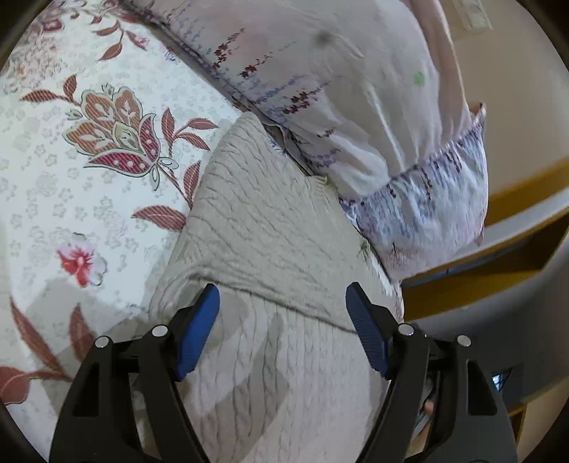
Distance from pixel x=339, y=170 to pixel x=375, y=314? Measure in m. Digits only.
0.242
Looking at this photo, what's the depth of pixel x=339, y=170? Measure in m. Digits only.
0.290
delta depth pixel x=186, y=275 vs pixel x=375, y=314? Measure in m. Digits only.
0.025
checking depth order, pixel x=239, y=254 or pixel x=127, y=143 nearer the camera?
pixel x=127, y=143
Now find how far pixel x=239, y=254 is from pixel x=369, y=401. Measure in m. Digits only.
0.329
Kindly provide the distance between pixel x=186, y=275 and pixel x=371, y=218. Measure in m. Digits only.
0.388
